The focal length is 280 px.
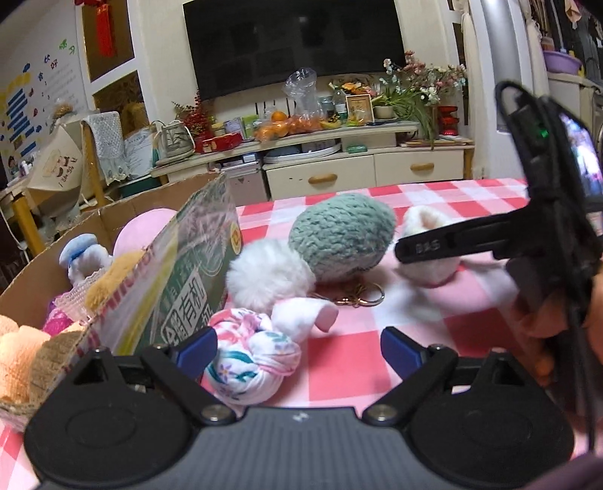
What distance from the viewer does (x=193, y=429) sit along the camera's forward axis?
0.171 feet

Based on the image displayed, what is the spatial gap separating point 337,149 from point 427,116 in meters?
0.489

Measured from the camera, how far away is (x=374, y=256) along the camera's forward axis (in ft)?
0.713

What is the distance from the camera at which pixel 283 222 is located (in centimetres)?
36.9

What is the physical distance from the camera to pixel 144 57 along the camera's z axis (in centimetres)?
106.0

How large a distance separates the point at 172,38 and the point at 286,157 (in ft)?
3.164

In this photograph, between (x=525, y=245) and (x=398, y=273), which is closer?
(x=525, y=245)

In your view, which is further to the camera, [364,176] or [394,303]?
[364,176]

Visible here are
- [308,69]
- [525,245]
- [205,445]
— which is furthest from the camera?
[308,69]

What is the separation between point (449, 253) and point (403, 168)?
4.019 ft

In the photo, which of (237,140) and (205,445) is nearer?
(205,445)

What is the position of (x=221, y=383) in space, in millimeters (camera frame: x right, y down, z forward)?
(-38, 59, 124)

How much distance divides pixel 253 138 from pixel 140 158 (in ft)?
2.126

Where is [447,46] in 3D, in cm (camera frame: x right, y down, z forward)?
(79.6, -115.6, 103.1)

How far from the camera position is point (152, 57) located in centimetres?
107.0

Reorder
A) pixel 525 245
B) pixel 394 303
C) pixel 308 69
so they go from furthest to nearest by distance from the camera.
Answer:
pixel 308 69 > pixel 394 303 > pixel 525 245

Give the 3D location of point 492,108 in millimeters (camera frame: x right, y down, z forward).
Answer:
(906, -718, 948)

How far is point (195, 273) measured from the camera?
0.182 m

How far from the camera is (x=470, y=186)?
0.389 metres

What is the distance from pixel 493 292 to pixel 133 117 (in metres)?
1.755

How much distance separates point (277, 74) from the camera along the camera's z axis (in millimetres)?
1149

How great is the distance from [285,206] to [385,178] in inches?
37.95

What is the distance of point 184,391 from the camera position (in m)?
0.064
